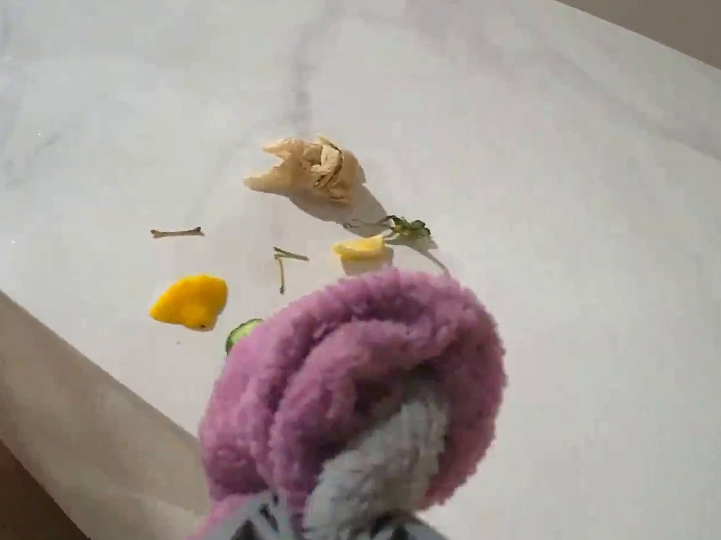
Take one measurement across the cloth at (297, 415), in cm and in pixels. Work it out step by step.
Actual size ≈ 3.9 cm
Opposite edges: (242, 338), (366, 510)
Apparent size = sqrt((366 - 242)^2 + (510 - 338)^2) = 212 px
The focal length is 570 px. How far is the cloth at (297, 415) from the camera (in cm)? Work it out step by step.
Depth = focal length * actual size / apparent size = 570 * 3.9 / 212 = 10.5 cm
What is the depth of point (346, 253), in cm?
32.7
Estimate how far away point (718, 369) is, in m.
0.314
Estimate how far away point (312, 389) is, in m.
0.095
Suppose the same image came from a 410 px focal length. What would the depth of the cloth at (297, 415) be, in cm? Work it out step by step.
Depth = focal length * actual size / apparent size = 410 * 3.9 / 212 = 7.5 cm
